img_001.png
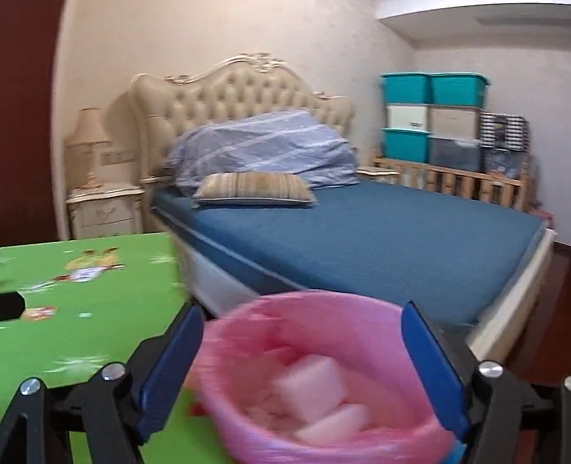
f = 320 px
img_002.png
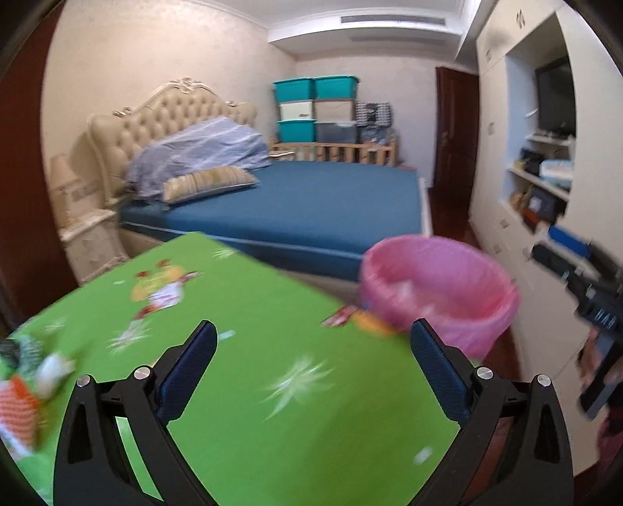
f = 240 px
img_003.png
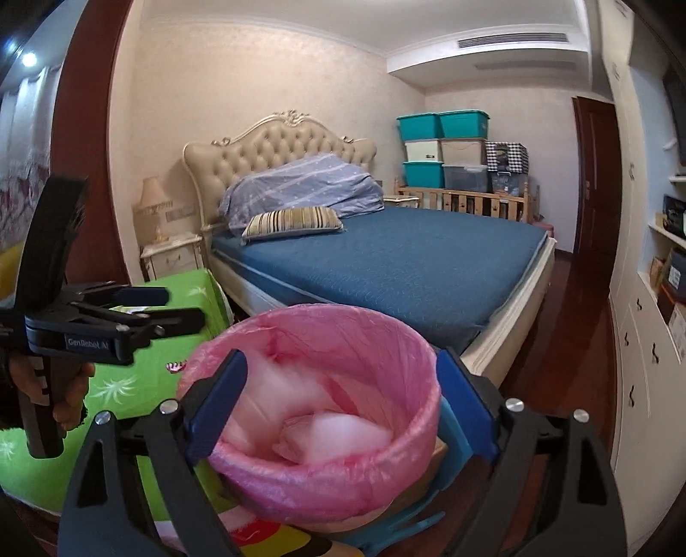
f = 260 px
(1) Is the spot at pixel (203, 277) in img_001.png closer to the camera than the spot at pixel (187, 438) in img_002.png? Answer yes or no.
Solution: No.
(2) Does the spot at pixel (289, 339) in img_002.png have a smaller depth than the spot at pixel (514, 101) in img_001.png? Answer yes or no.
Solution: Yes.
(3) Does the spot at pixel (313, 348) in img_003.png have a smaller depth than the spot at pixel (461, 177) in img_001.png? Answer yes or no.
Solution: Yes.
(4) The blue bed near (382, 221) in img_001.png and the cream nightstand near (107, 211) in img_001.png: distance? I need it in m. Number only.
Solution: 1.47
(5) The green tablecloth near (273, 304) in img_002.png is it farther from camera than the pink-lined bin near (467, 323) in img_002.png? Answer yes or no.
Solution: Yes.
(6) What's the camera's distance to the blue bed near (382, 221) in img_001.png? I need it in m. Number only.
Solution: 1.27
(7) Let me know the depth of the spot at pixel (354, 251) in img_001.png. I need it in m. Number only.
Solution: 0.94
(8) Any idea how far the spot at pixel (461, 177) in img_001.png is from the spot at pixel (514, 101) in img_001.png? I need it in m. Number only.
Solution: 1.37
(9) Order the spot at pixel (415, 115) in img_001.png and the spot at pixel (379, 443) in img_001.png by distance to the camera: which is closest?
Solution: spot at pixel (379, 443) in img_001.png
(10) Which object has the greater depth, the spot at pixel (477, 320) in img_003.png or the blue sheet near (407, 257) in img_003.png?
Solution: blue sheet near (407, 257) in img_003.png
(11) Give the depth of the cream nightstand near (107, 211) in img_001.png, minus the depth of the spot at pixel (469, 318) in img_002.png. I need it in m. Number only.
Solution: 1.29
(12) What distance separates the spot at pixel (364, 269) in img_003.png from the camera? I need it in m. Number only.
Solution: 0.89
